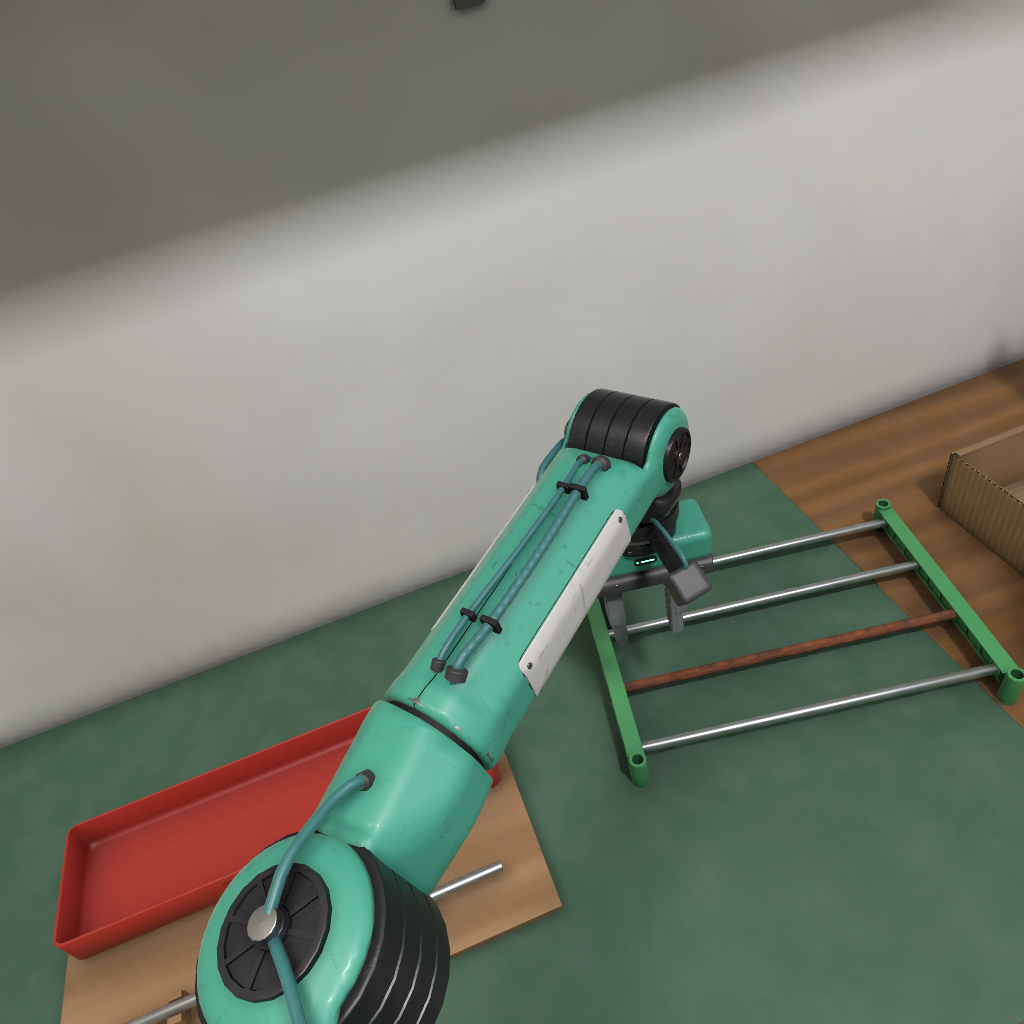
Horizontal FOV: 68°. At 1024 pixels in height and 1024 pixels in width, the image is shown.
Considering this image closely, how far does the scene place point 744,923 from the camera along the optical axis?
24.37 inches

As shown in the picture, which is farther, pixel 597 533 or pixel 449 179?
pixel 449 179

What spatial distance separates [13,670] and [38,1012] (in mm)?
353

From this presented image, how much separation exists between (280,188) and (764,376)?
61.0 centimetres

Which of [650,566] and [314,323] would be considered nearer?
[650,566]

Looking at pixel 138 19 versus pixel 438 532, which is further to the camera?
pixel 438 532

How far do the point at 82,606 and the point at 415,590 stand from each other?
1.231 feet

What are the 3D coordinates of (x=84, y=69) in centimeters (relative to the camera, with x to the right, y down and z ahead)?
(-31.5, -32.6, 55.6)

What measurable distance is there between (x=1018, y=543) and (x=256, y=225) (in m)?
0.823

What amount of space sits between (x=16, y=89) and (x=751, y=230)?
2.222 feet

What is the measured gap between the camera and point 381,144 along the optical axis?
0.650 meters

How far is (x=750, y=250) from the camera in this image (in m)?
0.834

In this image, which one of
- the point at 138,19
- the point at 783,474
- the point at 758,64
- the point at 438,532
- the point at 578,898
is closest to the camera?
the point at 138,19

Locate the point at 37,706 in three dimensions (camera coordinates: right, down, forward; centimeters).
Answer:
(-56.3, 23.1, 89.6)

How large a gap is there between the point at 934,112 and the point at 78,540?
1.010 metres

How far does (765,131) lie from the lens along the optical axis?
0.756 m

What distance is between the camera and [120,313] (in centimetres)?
66.4

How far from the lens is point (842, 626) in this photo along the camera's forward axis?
809 millimetres

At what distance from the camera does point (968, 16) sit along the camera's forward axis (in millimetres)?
752

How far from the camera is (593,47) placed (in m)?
0.658

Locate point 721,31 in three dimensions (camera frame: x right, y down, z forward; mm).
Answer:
(190, -436, 685)

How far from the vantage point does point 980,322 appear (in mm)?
1019

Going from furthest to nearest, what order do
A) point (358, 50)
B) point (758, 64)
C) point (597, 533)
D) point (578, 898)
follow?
point (758, 64)
point (578, 898)
point (358, 50)
point (597, 533)
